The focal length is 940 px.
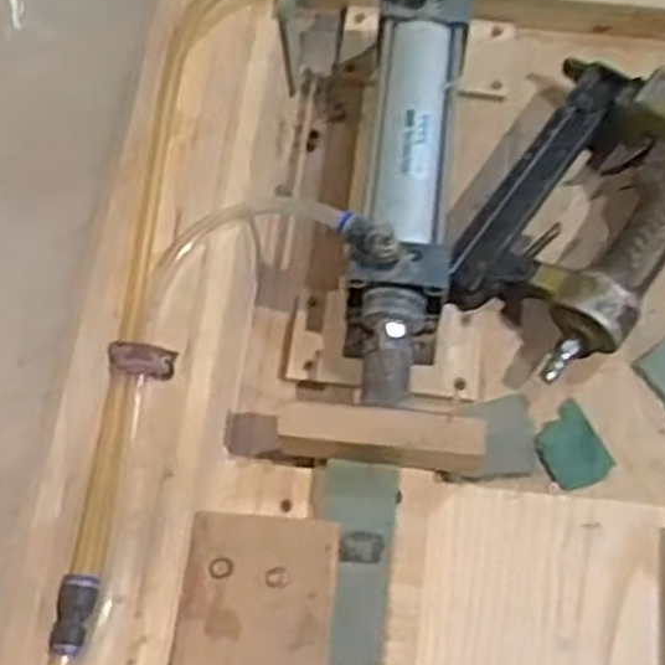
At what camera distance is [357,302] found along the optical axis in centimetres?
57.9

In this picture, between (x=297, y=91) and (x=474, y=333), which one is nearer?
(x=474, y=333)

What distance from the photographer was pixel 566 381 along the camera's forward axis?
598 mm

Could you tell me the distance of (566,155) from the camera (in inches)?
24.75

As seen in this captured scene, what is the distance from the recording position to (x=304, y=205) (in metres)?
0.646

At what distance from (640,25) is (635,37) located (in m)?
0.010

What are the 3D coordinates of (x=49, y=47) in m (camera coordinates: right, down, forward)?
(-0.154, -0.155, 0.519)

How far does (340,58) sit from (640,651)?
1.465ft

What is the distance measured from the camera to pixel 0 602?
1.367 feet

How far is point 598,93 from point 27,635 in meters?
0.478

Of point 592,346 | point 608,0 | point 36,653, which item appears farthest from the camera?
point 608,0

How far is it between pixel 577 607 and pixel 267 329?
259 mm

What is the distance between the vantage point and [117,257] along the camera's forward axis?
0.514m

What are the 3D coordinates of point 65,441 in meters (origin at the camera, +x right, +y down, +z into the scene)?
(-0.132, 0.054, 0.467)

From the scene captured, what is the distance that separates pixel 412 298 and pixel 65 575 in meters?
0.245

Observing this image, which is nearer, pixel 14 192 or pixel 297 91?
pixel 14 192

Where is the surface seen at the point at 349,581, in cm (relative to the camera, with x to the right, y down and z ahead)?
(1.0, 14.3, 53.3)

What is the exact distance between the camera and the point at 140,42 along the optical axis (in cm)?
52.2

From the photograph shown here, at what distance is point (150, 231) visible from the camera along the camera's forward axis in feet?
1.777

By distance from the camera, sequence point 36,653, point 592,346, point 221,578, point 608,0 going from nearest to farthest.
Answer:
point 36,653 < point 221,578 < point 592,346 < point 608,0

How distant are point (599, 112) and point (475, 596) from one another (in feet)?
1.078

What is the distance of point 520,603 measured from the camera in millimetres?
539

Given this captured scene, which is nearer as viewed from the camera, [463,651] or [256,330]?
[463,651]
